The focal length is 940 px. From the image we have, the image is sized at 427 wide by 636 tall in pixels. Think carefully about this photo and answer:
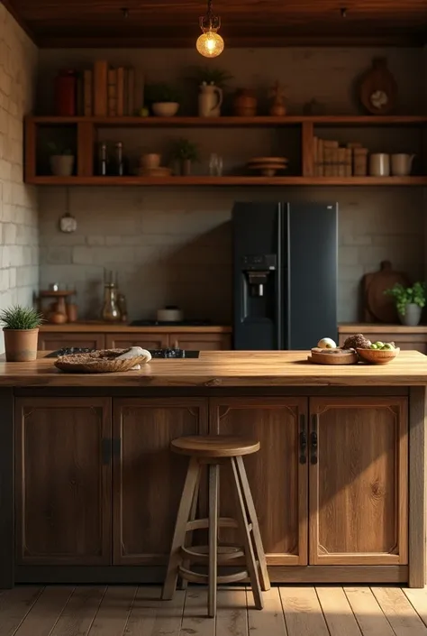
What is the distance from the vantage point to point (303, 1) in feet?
19.2

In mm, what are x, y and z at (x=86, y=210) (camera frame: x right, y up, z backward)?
(-934, 791, -6973)

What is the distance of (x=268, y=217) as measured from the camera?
6301 millimetres

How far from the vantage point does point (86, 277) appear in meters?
7.00

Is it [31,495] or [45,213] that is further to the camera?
[45,213]

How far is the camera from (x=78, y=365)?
13.0ft

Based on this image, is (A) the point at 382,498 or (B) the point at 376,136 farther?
(B) the point at 376,136

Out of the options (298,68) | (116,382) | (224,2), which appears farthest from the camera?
(298,68)

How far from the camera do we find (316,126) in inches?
269

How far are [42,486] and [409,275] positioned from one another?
12.4 ft

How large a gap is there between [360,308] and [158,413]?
3265mm

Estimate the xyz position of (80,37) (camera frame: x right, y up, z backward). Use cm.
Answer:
(-94, 199, -670)

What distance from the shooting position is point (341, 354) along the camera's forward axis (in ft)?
14.0

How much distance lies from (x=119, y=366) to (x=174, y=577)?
0.89 meters

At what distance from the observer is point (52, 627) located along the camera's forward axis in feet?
11.7

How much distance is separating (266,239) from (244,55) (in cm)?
151

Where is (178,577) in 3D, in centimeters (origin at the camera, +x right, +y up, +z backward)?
(-15, -111, -404)

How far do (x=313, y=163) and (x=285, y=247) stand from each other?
0.71 meters

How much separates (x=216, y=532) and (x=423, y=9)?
3.86 metres

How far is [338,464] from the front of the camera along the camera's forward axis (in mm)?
4047

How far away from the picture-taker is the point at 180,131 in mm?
6930

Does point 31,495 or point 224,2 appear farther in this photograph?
point 224,2

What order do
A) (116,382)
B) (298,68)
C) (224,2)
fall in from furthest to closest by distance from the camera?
1. (298,68)
2. (224,2)
3. (116,382)
